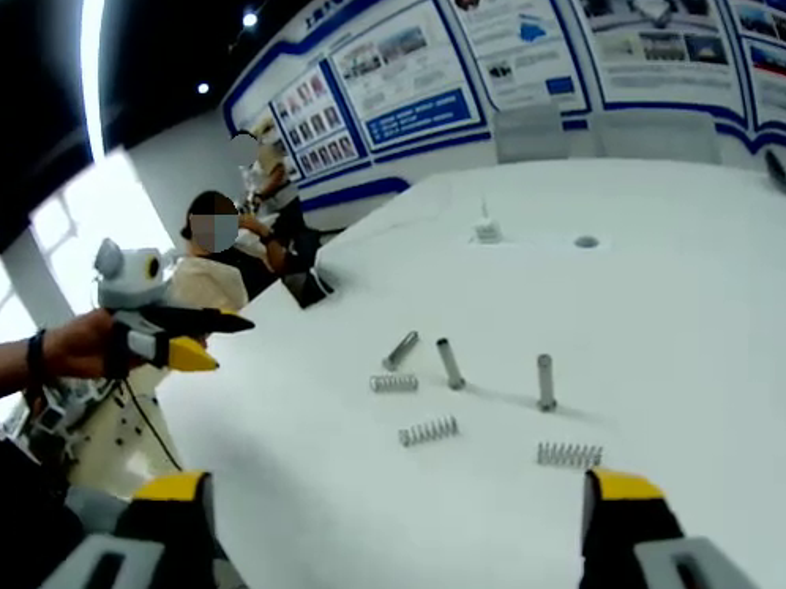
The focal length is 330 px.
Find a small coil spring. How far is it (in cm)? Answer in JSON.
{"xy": [442, 427], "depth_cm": 28.2}
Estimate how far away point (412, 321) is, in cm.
44.2
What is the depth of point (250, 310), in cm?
72.1
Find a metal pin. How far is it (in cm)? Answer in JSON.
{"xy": [455, 379], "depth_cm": 31.4}
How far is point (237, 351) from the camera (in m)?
0.568
